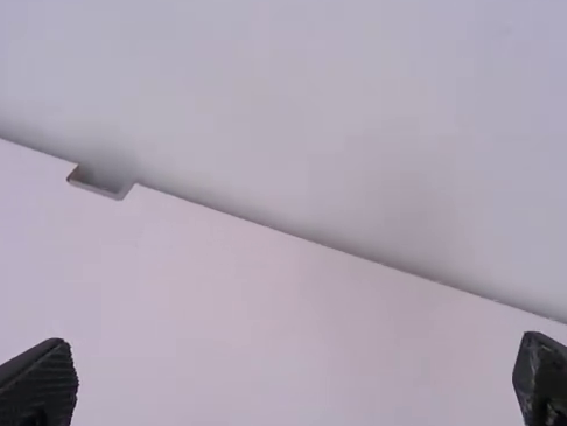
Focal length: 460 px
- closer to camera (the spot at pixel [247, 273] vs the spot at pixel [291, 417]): The spot at pixel [291, 417]
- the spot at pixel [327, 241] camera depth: 534 millimeters
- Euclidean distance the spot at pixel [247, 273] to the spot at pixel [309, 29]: 238 millimeters
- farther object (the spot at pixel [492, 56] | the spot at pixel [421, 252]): The spot at pixel [421, 252]
